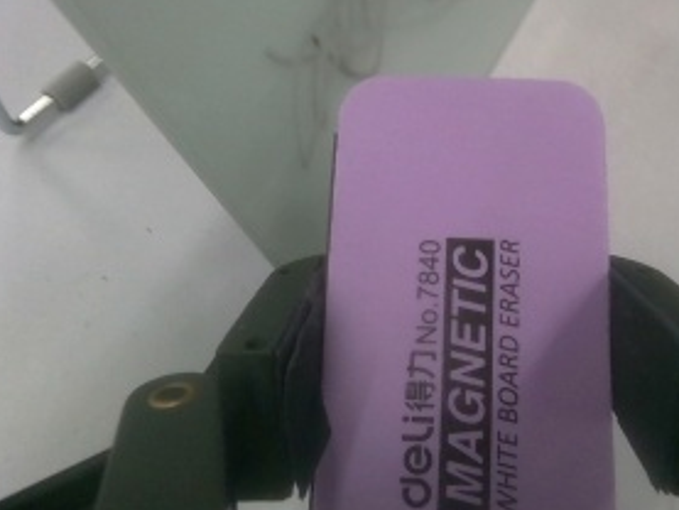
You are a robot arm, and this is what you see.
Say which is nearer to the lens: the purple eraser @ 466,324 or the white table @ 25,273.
purple eraser
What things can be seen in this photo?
A purple magnetic whiteboard eraser between dark gripper fingers, a grey-green panel with faint dark scribbles, a bent metal rod with a grey sleeve, and a white surface.
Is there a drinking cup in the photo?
No, there isn't one.
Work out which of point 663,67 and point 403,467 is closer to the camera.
point 403,467
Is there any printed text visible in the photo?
Yes, there is dark printed text in view.
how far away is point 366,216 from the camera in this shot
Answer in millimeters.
85
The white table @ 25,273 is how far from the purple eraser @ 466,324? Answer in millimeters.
160
